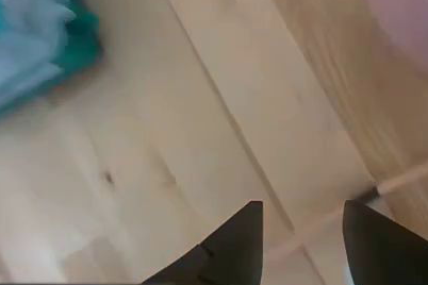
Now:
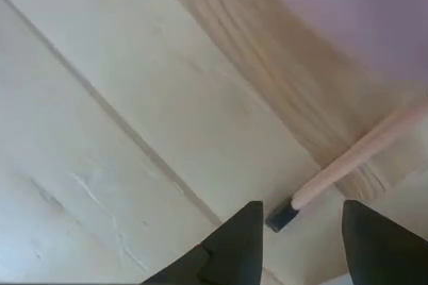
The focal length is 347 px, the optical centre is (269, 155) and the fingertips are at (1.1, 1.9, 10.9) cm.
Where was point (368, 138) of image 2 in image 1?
[422, 167]
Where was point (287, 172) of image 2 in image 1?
[344, 177]
